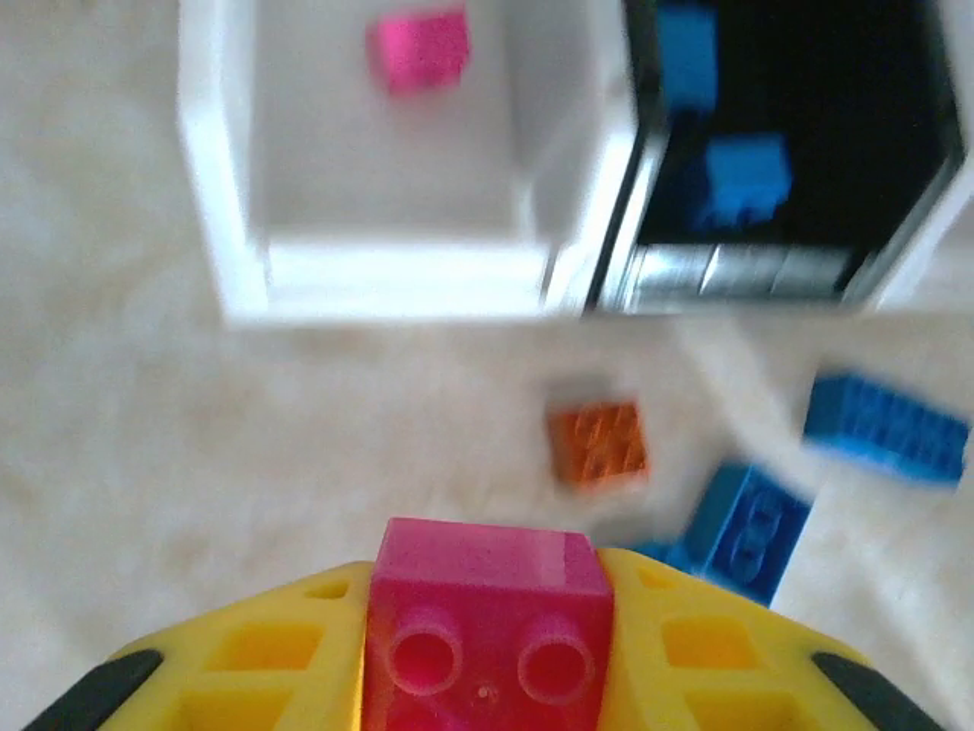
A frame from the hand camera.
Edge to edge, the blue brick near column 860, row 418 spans 3.3 centimetres.
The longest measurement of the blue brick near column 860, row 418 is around 6.6 centimetres.
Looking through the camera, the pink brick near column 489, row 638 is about 7.2 centimetres away.
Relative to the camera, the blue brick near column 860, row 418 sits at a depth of 24.5 centimetres.
